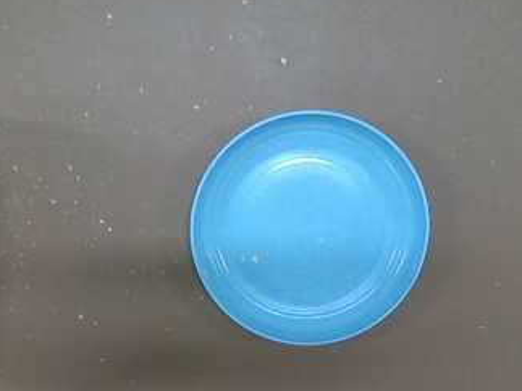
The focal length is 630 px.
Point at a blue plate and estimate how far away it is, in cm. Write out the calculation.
Pixel: (309, 223)
Endpoints: (191, 227), (429, 227)
Span in the image = 429 - 191 = 238 px
Actual span: about 19.9 cm
Depth = focal length * actual span / span in the image = 630 * 19.9 / 238 = 52.7 cm
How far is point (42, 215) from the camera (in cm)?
55.5
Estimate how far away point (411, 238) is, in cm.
52.9
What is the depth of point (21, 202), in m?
0.554
